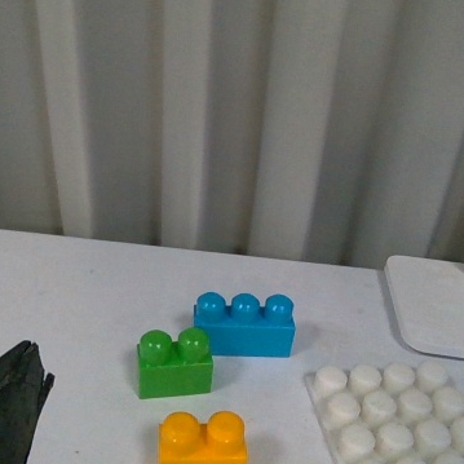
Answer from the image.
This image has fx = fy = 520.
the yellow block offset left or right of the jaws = 0.8 cm to the left
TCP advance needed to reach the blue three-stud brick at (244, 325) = 31.5 cm
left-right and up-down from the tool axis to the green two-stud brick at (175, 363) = 3.2 cm to the left, 22.6 cm down
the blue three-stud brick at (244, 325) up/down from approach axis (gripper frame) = 22.6 cm down
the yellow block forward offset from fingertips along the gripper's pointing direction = 17.2 cm
